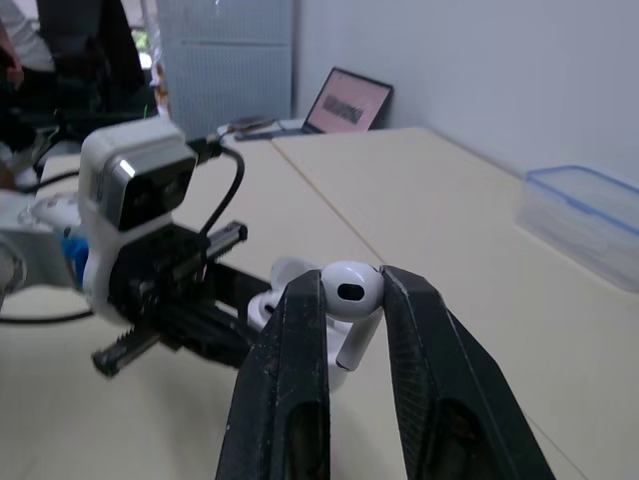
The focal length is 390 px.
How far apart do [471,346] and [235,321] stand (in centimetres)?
12.4

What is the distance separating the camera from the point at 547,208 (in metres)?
0.524

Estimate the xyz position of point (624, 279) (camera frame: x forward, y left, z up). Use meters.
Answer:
(0.463, -0.365, -0.046)

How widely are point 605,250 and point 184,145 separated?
20.48 inches

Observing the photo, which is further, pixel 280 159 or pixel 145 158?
pixel 280 159

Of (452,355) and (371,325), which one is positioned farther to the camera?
(371,325)

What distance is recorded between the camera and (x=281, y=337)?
0.071 metres

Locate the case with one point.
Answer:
(291,269)

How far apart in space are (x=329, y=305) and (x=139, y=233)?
0.139m

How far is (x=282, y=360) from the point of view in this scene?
66 millimetres

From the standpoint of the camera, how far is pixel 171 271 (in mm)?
187

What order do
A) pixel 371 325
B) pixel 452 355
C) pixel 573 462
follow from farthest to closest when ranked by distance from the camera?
1. pixel 573 462
2. pixel 371 325
3. pixel 452 355

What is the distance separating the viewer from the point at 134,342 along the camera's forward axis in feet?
0.561

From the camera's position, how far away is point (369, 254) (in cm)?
47.2

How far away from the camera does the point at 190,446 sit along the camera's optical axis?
0.846 ft

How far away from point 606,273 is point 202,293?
0.497 m

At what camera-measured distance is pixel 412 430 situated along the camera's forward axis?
0.069 meters

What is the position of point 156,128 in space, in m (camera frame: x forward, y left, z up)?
(0.170, 0.072, 0.049)
